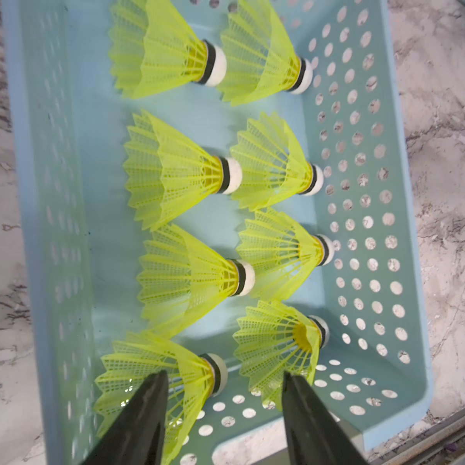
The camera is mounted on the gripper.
### Tell me the horizontal and vertical moves to align the end effector with the light blue storage box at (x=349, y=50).
98 millimeters right, then 117 millimeters up

### In order to align with the near-end shuttlecock at (x=279, y=338), should the arm translate left or right?
right

### Estimate the camera's range to the light blue storage box.
about 201 millimeters

### How much farther forward along the tool axis is the near-end shuttlecock at (x=279, y=338) than the fingertips?
about 82 millimeters

